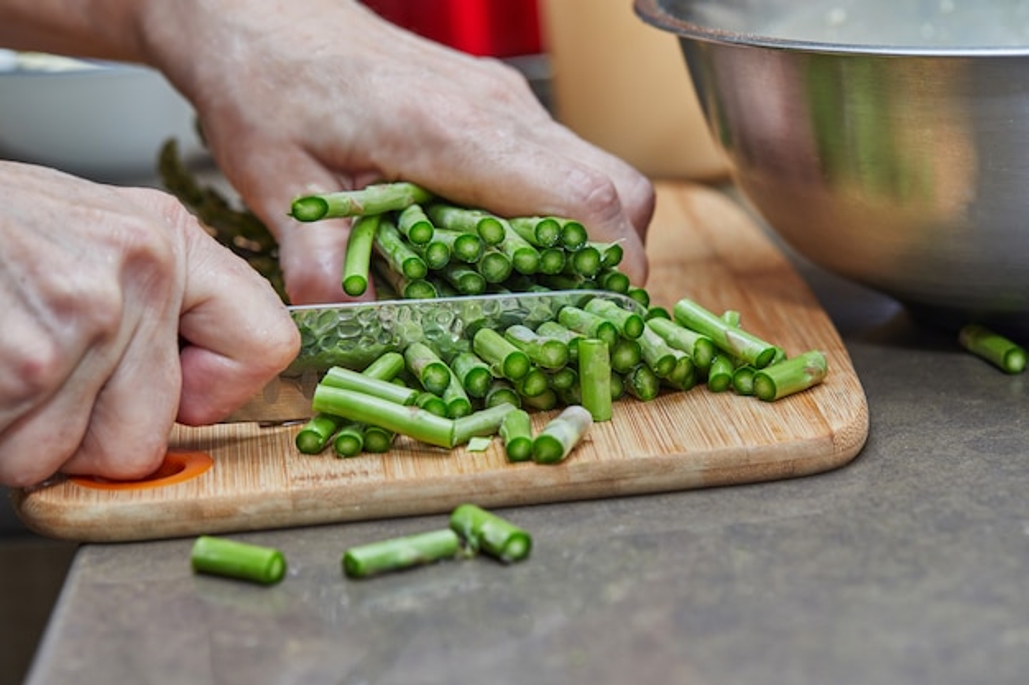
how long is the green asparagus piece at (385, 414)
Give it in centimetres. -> 5.7 cm.
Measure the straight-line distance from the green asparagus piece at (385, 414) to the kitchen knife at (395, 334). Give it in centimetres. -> 6.8 cm.
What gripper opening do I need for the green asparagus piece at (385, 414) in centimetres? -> 1.0 cm.
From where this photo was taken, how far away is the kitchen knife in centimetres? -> 99.8 cm.
